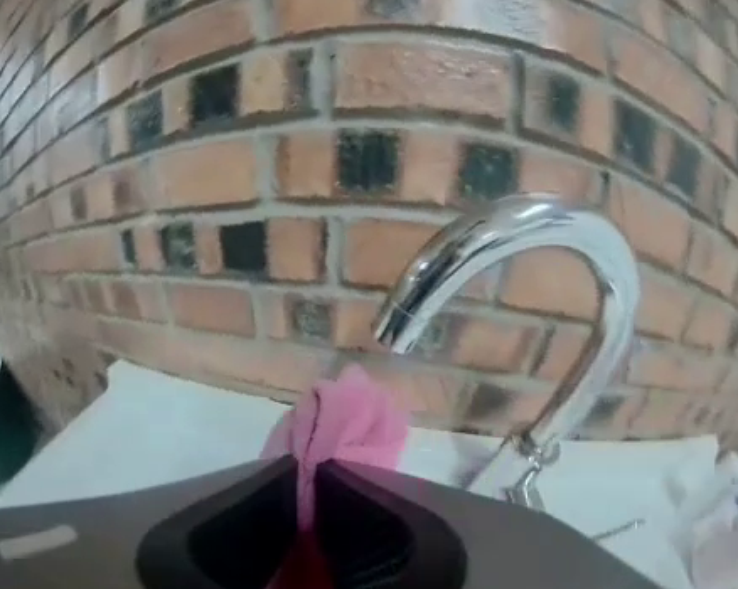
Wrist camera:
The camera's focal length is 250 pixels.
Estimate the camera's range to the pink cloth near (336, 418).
96 mm.
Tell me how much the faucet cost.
Can't tell from the photo.
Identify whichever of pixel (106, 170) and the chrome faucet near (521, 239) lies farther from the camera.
Pixel (106, 170).
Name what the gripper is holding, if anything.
A pink cloth.
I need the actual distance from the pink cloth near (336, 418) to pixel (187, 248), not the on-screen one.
204 mm.
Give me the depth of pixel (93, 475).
133 mm.
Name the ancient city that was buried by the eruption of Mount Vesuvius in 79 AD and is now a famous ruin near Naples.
The city was Pompeii.
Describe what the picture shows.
A gripper holds a pink cloth over a white surface beside a curved chrome faucet, with a brick-patterned wall behind.
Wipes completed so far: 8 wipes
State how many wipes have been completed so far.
8 wipes.
